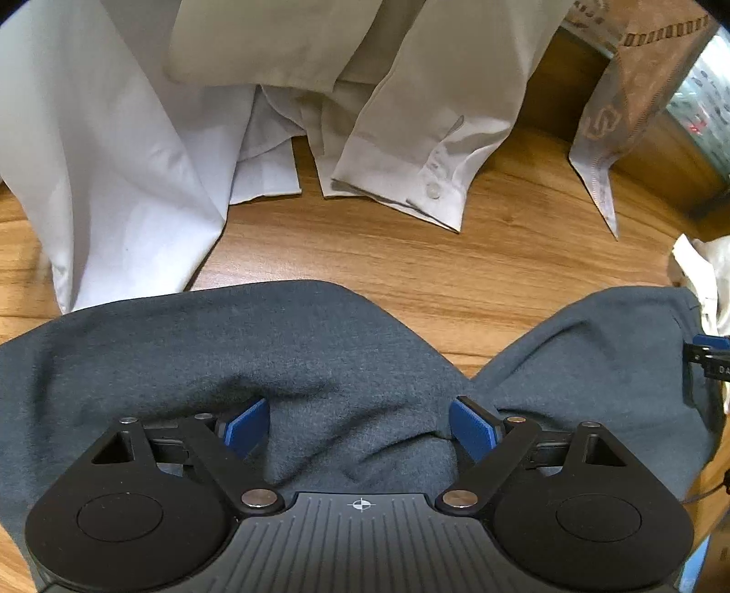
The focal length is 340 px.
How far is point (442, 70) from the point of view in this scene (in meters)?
0.185

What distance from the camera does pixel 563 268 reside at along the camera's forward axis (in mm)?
260

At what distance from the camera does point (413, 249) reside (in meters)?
0.225

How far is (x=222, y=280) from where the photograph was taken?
18.7cm

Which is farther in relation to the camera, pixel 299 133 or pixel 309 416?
pixel 299 133

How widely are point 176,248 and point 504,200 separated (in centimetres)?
25.1

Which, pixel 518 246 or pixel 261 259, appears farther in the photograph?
pixel 518 246

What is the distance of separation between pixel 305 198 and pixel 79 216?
14.9 cm

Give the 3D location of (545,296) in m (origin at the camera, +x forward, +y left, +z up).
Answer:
(0.244, -0.142, 0.012)

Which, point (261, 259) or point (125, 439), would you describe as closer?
point (125, 439)

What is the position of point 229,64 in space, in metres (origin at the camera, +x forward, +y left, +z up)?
(0.153, 0.082, 0.148)

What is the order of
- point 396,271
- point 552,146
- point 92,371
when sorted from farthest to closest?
point 552,146
point 396,271
point 92,371

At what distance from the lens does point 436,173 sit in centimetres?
23.2

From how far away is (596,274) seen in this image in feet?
0.892

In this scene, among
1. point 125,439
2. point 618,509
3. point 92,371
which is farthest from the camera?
point 92,371

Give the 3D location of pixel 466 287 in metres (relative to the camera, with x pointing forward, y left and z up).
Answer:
(0.227, -0.069, 0.016)

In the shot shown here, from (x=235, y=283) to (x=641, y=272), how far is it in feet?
1.360

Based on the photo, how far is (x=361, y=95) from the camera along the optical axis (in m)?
0.209

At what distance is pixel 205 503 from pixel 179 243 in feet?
0.528

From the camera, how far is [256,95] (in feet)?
0.642

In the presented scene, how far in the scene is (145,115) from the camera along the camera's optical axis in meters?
0.136

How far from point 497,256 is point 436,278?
0.060m

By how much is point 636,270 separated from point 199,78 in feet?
1.463
